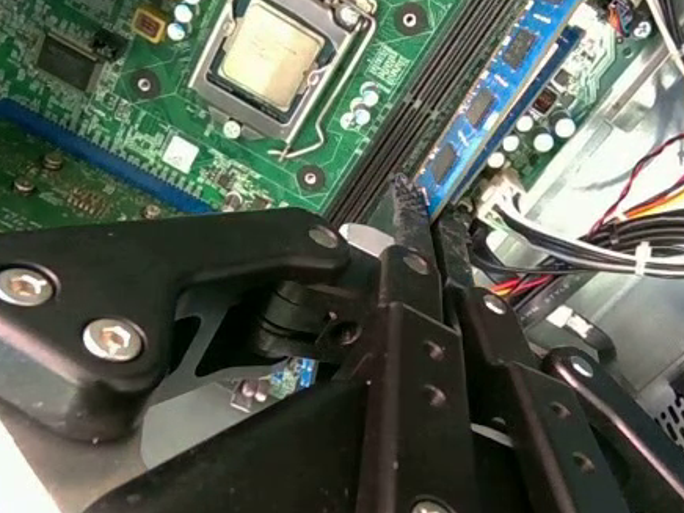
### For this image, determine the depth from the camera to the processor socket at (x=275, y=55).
23.2 centimeters.

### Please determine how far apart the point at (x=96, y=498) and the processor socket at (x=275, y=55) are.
19.4 centimeters.

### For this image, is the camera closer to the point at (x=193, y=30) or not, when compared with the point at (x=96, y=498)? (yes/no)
No.

